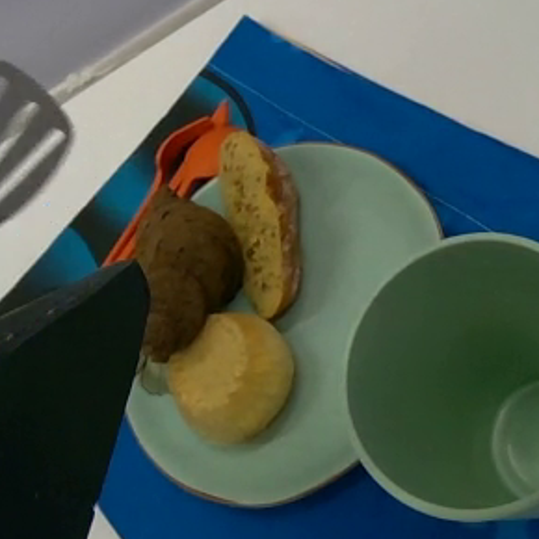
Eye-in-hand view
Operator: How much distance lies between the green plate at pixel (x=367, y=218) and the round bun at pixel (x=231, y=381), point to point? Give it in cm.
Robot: 11.3
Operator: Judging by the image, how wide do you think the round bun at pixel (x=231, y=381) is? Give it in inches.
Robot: 2.3
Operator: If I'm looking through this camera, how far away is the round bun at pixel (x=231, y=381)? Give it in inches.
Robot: 13.6
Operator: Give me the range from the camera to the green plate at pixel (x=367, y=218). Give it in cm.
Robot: 40.3
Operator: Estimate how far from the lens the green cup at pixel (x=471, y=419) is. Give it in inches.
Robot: 12.2
